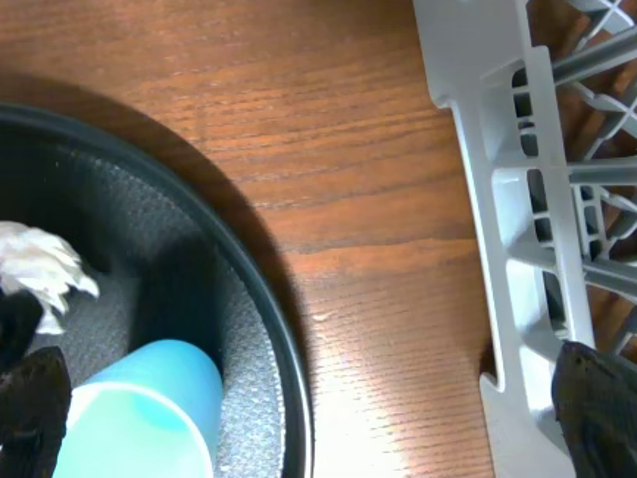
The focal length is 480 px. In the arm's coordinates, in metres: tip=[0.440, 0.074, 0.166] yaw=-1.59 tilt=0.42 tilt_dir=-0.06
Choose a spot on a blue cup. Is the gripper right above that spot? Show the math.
Blue cup: pixel (143, 421)
Spot straight below the gripper: (306, 269)
Gap right in the picture ≈ -0.086 m
Gap up in the picture ≈ -0.079 m
Picture right, in the arm's axes = (cos(yaw), sin(yaw)) = (cos(-1.59), sin(-1.59)) = (-0.019, -1.000)
Picture up, in the arm's axes = (-sin(yaw), cos(yaw)) = (1.000, -0.019)
Move = gap right × picture right + gap up × picture up = -0.086 × (-0.019, -1.000) + (-0.079) × (1.000, -0.019) = (-0.077, 0.088) m
Target = tip + move = (0.440, 0.074) + (-0.077, 0.088) = (0.363, 0.162) m
Distance to move = √((-0.077)² + 0.088²) = 0.117 m
Lined up (within 0.02 m)? 0.117 ≥ 0.02, so no
